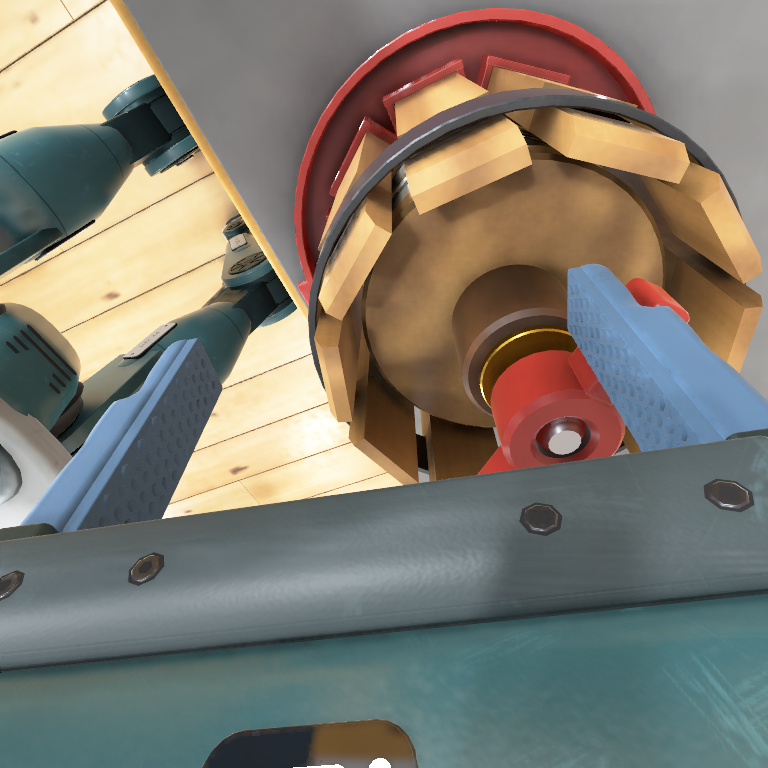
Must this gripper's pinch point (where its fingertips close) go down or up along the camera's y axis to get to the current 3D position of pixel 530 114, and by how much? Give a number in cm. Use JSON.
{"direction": "up", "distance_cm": 8.6}

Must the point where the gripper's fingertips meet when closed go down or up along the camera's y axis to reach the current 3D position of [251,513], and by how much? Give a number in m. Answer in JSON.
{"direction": "down", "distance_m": 0.034}

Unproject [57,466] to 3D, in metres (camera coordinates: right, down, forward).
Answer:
(-0.301, 0.076, 0.458)

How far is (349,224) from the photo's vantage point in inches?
7.71

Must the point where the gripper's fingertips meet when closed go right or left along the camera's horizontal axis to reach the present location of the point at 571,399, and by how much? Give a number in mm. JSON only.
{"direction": "right", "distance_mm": 55}

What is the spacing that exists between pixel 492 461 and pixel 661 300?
79mm

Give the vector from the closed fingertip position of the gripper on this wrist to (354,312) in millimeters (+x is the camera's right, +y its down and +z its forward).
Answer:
(-14, -19, 92)

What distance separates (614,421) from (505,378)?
0.117 ft

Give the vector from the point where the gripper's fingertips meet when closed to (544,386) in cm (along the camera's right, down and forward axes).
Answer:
(4.9, 1.6, -0.2)

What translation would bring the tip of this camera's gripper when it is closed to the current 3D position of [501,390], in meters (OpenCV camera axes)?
(0.040, 0.018, 0.013)

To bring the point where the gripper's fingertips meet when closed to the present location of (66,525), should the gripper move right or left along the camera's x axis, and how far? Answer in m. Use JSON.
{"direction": "left", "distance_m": 0.060}

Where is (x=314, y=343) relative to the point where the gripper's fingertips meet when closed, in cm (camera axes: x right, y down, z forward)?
(-2.9, -0.2, 5.9)

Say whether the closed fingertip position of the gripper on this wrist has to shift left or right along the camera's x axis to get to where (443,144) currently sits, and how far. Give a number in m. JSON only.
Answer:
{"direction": "right", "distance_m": 0.021}

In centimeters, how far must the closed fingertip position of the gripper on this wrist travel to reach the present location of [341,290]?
2.9

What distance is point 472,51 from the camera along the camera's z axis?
27.3 centimetres

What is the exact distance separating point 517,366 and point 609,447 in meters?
0.038

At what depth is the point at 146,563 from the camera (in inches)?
2.56

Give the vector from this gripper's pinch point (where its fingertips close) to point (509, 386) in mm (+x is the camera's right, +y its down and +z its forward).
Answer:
(41, 16, 9)

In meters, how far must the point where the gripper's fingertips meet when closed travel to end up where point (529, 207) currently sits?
0.090

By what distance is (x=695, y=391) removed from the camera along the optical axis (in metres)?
0.088
